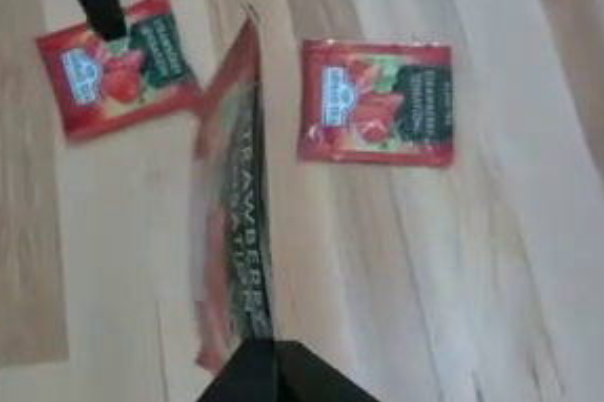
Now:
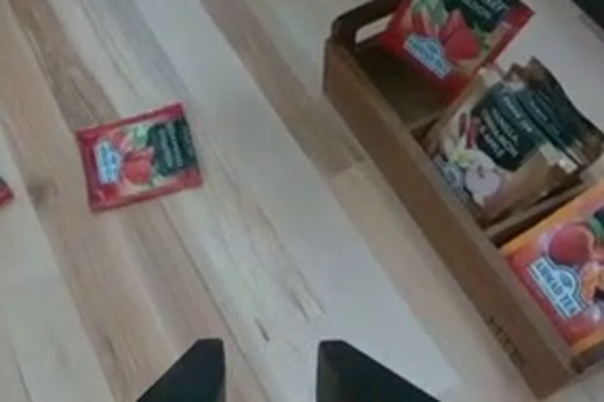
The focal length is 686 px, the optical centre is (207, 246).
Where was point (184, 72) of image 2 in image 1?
[463, 3]
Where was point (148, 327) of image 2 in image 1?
[334, 335]
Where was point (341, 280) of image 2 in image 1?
[598, 362]
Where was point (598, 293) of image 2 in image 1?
out of view
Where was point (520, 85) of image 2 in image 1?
out of view
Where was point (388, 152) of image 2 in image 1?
out of view
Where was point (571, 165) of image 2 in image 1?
out of view
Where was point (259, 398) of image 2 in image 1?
out of view
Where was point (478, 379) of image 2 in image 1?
out of view
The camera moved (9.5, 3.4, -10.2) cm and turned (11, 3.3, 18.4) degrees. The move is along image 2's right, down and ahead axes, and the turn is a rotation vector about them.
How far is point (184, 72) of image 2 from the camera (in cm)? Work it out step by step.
Match in image 1: (463, 3)
Lens distortion: small
With the camera's turn undone = (463, 3) rotated by (-11, -3.3, -18.4) degrees = (344, 88)
Shift in x = 344 − 184 = 160 px
Pixels from centre = 344 − 207 = 137 px
Depth = (focal length × move right − pixels from centre × move ahead) / shift = (686 × 9.5 − 137 × (-10.2)) / 160 = (6517 − (-1397.4)) / 160 = 7914.4 / 160 = 49.5 cm
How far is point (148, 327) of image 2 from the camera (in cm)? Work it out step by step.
Match in image 1: (334, 335)
Lens distortion: small
With the camera's turn undone = (334, 335) rotated by (-11, -3.3, -18.4) degrees = (342, 430)
Shift in x = 342 − 148 = 194 px
Pixels from centre = 342 − 207 = 135 px
Depth = (focal length × move right − pixels from centre × move ahead) / shift = (686 × 9.5 − 135 × (-10.2)) / 194 = (6517 − (-1377)) / 194 = 7894 / 194 = 40.7 cm
